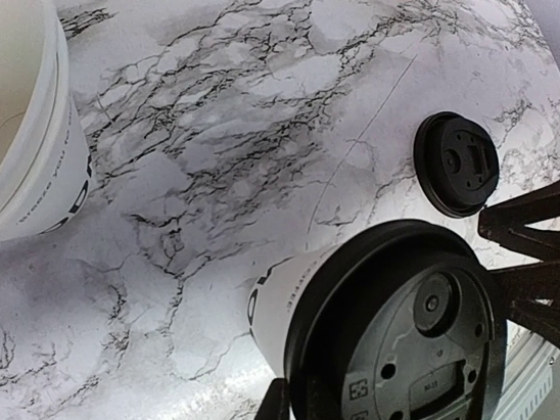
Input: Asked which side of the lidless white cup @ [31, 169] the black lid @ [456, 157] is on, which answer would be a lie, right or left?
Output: left
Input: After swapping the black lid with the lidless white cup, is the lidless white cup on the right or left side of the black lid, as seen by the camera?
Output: right
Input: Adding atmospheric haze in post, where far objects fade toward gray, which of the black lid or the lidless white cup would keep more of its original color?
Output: the lidless white cup
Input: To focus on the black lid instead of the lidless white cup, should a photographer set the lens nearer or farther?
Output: farther
